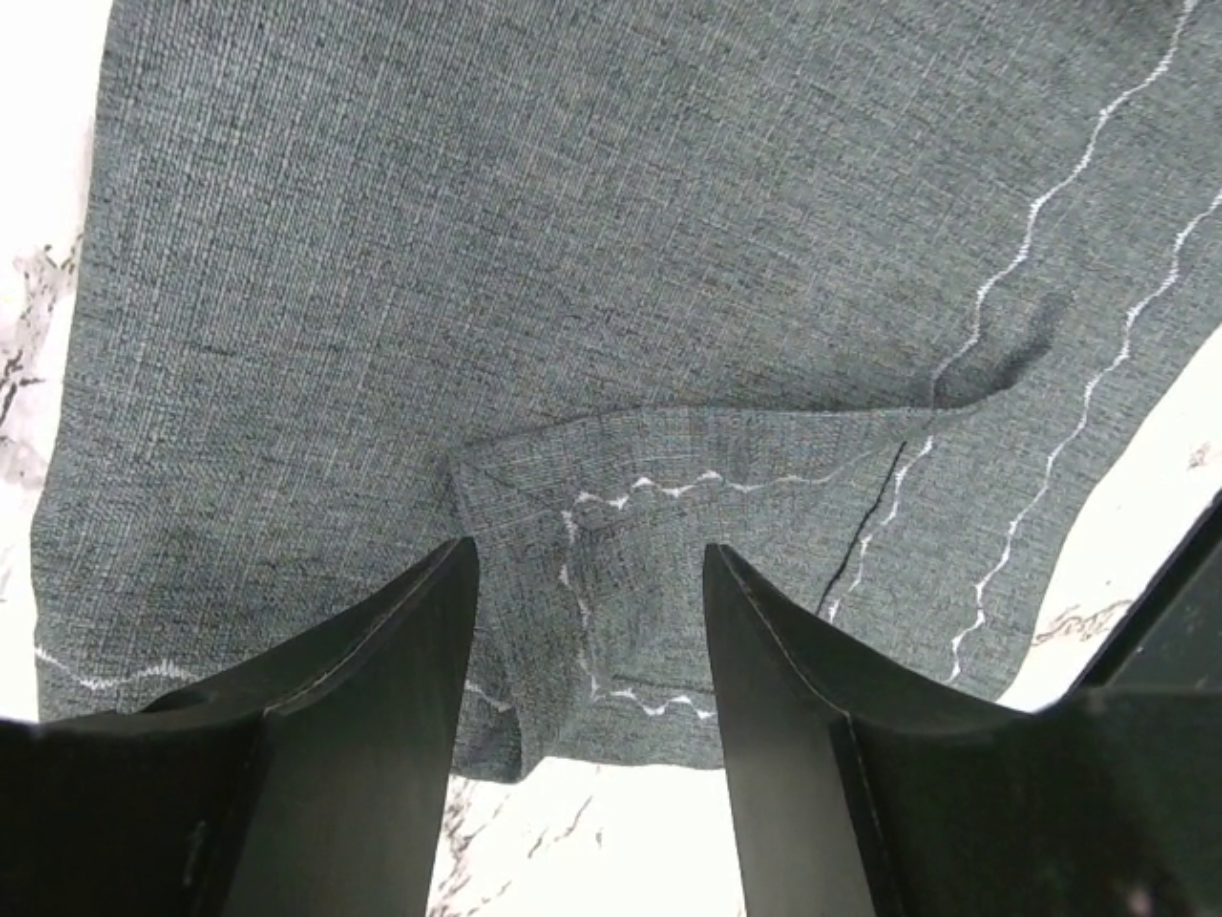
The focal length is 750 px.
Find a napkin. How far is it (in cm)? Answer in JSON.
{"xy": [573, 249], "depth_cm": 16.3}
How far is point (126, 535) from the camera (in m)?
0.167
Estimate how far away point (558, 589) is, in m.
0.185
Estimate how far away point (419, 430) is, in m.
0.170
